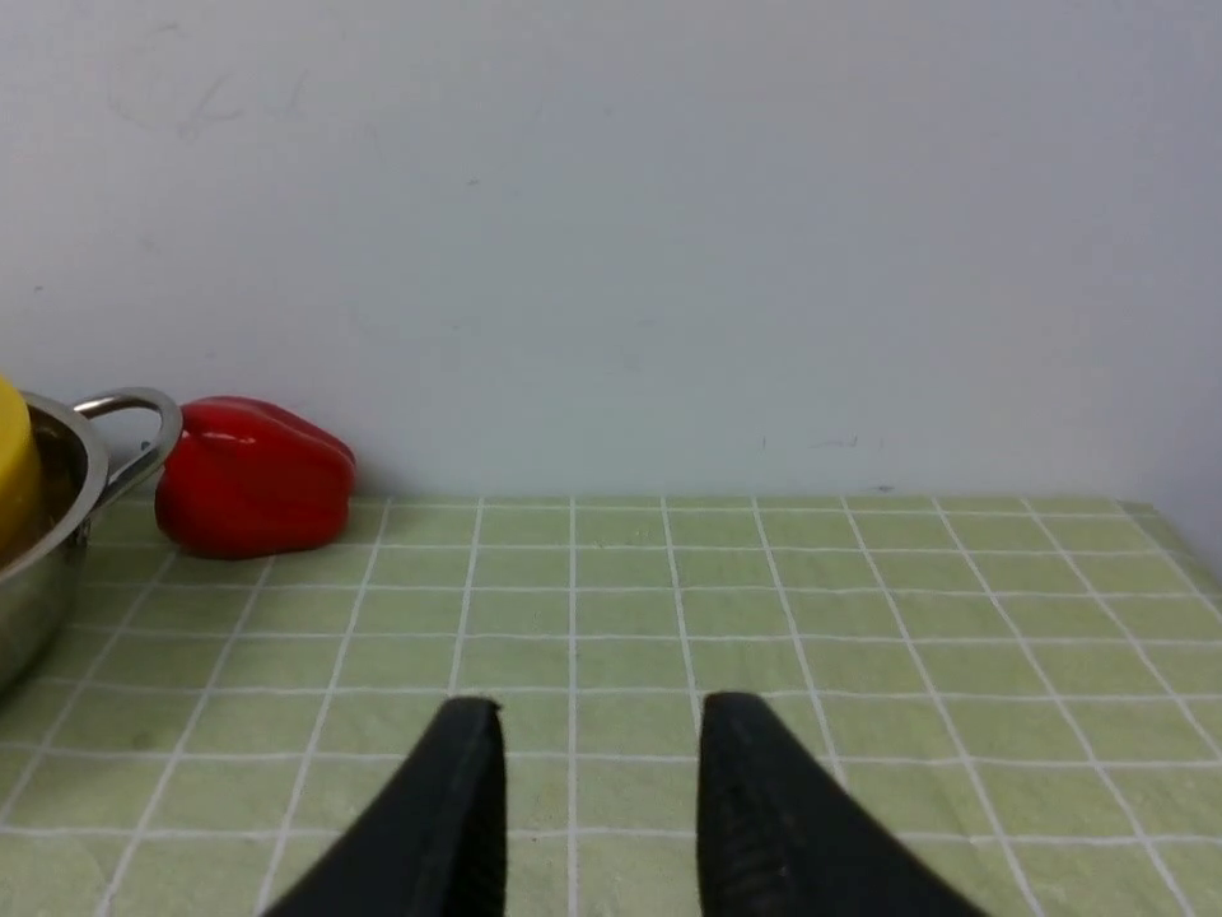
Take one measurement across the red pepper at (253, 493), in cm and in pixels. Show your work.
Actual size ≈ 7.4 cm
Edge pixels: (241, 558), (271, 405)
Size in pixels = √((271 - 241)² + (558 - 405)²) = 156 px
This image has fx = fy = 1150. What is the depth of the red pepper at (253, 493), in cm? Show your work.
Depth = focal length · actual size / size in pixels = 1150 · 7.4 / 156 = 54.6 cm
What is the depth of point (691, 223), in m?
0.56
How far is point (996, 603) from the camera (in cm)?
52.0
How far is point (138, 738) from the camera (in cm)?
43.3
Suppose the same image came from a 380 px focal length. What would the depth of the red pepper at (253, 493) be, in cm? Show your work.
Depth = focal length · actual size / size in pixels = 380 · 7.4 / 156 = 18.0 cm
